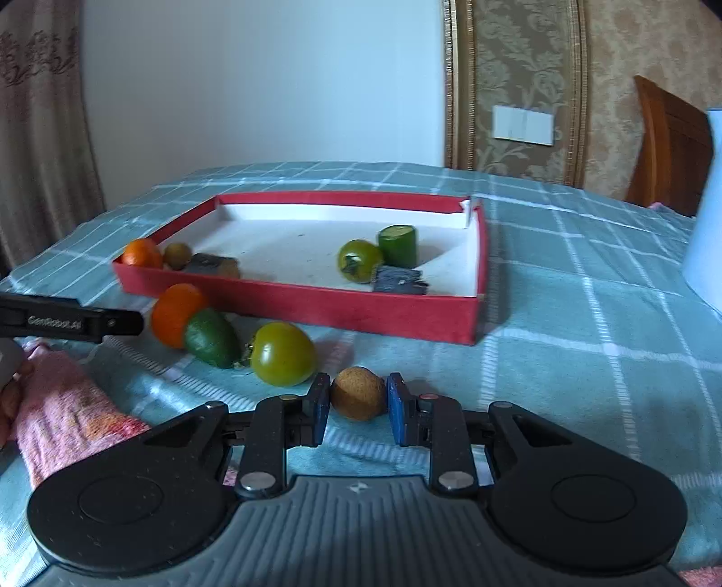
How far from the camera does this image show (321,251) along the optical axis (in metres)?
0.308

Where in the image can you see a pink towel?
(63,407)

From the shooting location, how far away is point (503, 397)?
0.535 ft

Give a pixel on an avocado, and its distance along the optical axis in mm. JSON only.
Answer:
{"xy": [211, 337], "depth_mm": 180}

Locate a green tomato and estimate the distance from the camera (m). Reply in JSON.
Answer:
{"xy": [282, 355], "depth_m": 0.157}

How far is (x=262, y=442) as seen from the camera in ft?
0.228

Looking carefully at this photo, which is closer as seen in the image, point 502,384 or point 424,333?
point 502,384

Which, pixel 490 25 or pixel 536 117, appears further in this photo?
pixel 536 117

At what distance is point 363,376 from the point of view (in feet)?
0.436

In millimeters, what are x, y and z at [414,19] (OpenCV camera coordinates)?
(152, -747, 655)

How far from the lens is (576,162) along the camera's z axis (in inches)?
29.17

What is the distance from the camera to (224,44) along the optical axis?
2.337ft

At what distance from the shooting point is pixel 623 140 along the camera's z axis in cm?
70.9

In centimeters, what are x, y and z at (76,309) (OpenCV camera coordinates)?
(-15.5, 0.5, 13.8)

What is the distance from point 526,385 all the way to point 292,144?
912 millimetres

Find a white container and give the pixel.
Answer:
(706,212)

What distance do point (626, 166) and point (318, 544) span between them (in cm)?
120.2

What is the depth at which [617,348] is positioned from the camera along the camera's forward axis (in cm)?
18.1

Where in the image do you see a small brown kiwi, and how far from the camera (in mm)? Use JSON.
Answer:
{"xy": [359, 393], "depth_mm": 129}

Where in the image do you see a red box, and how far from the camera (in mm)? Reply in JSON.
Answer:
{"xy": [384, 312], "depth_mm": 194}

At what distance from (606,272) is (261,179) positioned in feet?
1.816

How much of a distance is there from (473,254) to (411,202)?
0.328 feet

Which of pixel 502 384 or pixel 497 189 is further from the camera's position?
pixel 497 189
